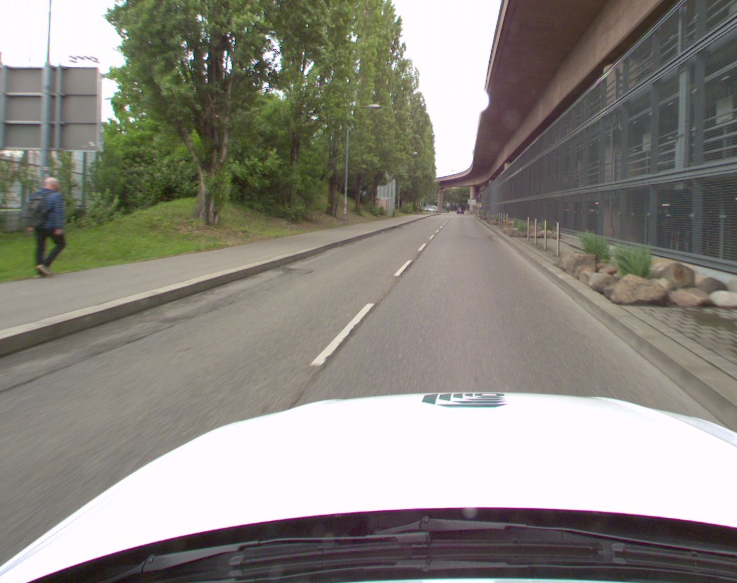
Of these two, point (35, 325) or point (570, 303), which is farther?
point (570, 303)

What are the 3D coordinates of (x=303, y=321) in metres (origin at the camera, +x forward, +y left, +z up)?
(7.15, 0.80, -0.37)

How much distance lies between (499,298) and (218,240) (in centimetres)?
1336

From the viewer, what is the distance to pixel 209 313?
8.00 m

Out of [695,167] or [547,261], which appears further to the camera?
[547,261]

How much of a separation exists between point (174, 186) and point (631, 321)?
973 inches

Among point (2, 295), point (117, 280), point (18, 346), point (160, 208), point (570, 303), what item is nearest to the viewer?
point (18, 346)

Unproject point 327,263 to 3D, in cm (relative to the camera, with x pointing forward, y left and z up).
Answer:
(1415, 101, 79)

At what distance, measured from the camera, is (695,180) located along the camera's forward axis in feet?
30.3

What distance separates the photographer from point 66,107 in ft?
38.2

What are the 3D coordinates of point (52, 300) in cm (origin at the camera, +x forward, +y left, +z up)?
(821, 438, -4)

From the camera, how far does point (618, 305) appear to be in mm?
6399

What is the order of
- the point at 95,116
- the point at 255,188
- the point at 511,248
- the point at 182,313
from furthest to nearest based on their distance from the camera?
1. the point at 255,188
2. the point at 511,248
3. the point at 95,116
4. the point at 182,313

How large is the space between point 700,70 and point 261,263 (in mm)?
10723

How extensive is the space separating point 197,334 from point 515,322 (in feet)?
13.0

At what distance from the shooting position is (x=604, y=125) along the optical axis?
1586 centimetres

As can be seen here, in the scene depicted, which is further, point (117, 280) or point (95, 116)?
point (95, 116)

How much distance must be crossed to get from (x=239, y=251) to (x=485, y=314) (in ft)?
34.9

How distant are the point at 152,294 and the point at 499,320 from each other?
5.37 m

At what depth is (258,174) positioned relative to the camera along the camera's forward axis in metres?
28.2

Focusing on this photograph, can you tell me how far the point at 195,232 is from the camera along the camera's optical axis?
65.1 feet

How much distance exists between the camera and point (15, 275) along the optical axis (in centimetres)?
1047

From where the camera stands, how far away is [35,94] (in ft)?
38.8
